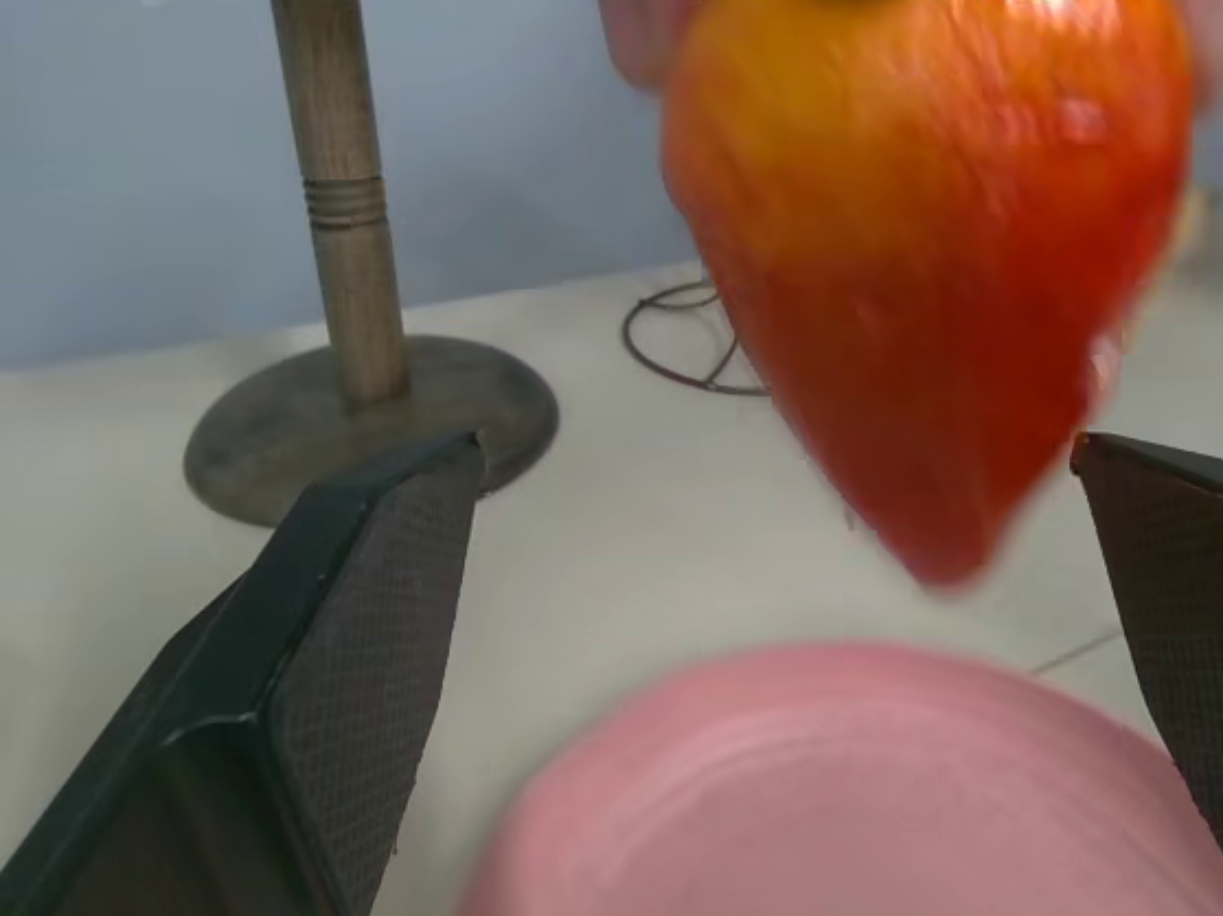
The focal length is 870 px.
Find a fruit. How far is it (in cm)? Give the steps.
Position in the image: (934, 246)
Opposite edges: (727, 314), (1191, 105)
Apparent span = sqrt((1191 - 727)**2 + (314 - 105)**2) = 509 px
Physical span ~ 5.0 cm
Distance = focal length * physical span / apparent span = 870 * 5.0 / 509 = 8.5 cm
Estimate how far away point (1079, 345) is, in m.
0.09
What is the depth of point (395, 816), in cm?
7.4
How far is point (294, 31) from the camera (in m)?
0.30
